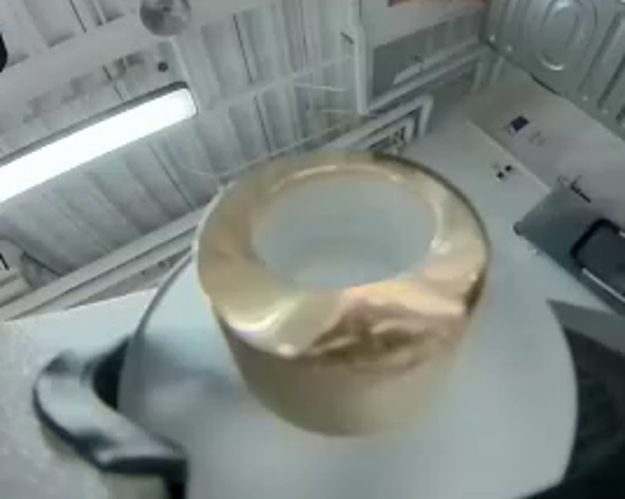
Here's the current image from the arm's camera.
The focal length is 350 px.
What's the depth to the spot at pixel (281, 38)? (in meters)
approx. 1.851 m

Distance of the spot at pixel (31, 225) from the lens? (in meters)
approx. 2.070 m

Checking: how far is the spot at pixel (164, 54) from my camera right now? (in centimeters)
approx. 160.1 cm

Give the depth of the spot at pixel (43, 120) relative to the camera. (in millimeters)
approx. 1583 mm

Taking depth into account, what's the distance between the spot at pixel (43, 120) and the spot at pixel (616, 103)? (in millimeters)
approx. 2680 mm

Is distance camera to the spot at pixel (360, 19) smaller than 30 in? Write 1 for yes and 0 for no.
0

